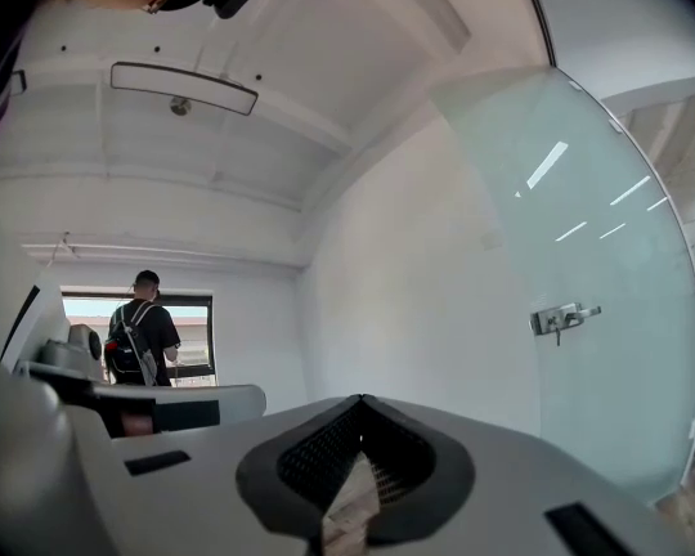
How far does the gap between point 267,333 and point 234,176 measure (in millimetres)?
2036

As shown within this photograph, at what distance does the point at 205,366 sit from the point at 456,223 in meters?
2.718

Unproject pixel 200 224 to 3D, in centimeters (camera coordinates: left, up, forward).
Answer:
(171.9, 65.4, 199.0)

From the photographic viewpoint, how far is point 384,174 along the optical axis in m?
1.515

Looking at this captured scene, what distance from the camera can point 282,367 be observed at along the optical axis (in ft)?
6.997

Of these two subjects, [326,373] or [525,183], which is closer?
[525,183]

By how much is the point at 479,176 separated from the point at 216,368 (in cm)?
274.9

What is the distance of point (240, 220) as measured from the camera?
2.301m

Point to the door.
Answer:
(596, 251)

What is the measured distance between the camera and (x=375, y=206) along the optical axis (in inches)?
61.44

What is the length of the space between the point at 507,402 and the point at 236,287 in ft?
8.683

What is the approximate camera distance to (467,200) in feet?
3.223

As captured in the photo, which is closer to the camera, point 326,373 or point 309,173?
point 326,373

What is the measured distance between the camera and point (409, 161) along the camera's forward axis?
4.345 feet

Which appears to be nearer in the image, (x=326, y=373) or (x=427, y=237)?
(x=427, y=237)

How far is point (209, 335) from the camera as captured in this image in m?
1.954

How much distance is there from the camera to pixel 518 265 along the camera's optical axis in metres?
0.759

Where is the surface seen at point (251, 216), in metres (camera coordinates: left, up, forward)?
(1.255, 0.814, 2.413)
